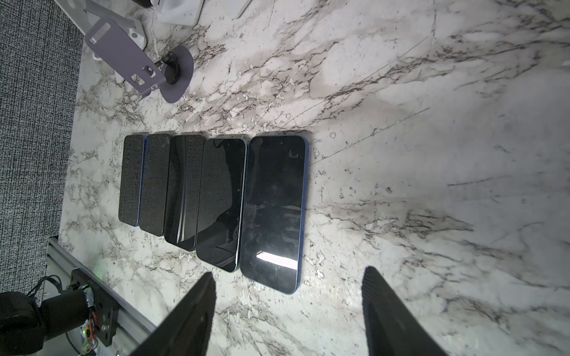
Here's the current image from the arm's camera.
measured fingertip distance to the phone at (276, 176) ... 12 centimetres
